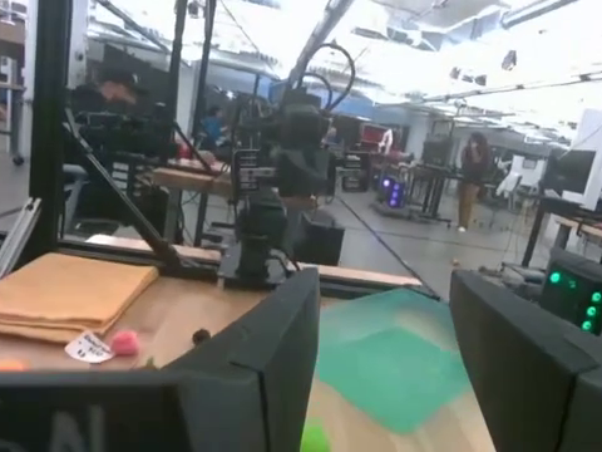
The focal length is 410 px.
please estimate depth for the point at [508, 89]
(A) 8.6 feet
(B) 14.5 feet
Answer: B
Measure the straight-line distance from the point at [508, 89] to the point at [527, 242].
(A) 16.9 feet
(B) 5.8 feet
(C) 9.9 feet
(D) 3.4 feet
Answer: B
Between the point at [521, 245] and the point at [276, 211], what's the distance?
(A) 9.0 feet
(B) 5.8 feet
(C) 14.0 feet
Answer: C
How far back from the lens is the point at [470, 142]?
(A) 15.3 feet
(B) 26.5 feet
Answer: A
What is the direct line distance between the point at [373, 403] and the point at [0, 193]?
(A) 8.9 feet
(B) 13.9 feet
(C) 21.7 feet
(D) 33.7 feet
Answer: B
